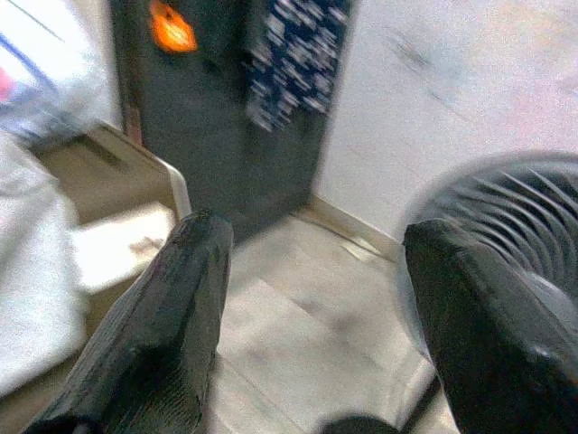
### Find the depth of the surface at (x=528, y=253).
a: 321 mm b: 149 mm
a

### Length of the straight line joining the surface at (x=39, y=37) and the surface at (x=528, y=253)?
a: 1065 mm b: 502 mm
b

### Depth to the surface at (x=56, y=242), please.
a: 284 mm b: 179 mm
a

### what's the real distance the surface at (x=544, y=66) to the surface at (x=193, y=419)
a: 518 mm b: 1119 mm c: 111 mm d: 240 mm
b

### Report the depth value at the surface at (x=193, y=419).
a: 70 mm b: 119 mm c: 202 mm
a

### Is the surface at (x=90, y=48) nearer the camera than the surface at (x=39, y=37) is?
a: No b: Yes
a

